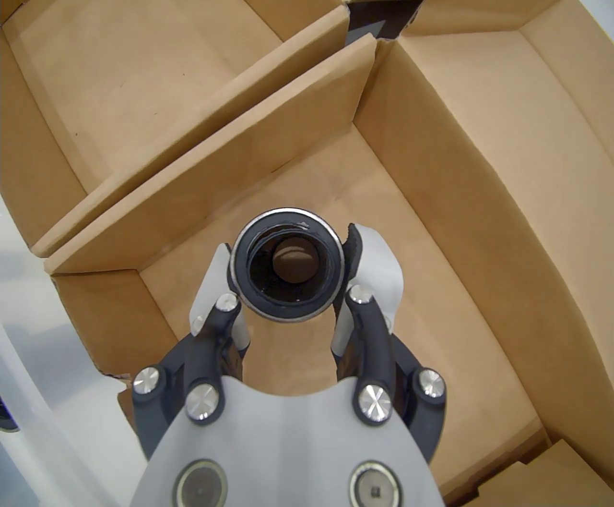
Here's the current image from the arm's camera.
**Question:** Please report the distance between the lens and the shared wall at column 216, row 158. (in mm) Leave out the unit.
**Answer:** 121

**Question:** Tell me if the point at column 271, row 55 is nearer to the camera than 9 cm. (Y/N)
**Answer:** N.

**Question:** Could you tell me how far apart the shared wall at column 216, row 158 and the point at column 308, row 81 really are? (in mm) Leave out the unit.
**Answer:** 61

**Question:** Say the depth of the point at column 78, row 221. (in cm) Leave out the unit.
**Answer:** 11.5

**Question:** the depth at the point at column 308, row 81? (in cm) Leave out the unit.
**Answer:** 11.1

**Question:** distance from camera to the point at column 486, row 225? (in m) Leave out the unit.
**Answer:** 0.125

